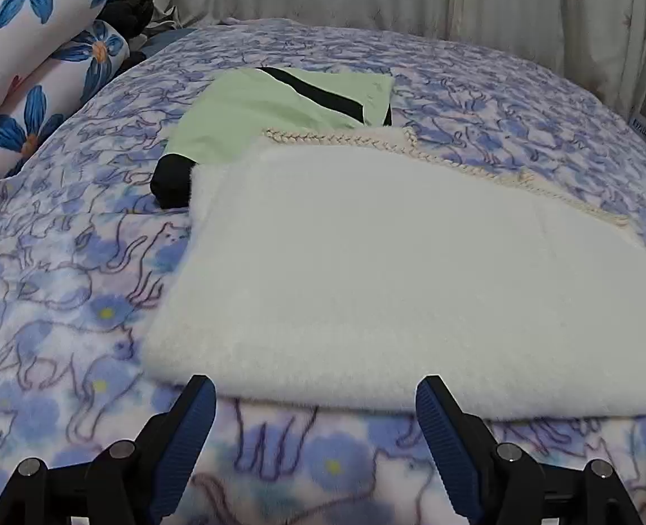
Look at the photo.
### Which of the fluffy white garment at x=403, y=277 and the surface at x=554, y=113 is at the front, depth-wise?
the fluffy white garment at x=403, y=277

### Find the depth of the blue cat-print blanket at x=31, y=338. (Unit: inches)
approximately 8.7 inches

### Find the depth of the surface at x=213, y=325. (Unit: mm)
approximately 226 millimeters

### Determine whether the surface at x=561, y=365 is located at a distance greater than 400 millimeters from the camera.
no

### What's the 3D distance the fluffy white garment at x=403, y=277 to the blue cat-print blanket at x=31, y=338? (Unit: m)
approximately 0.322 meters

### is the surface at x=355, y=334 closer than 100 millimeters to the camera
no

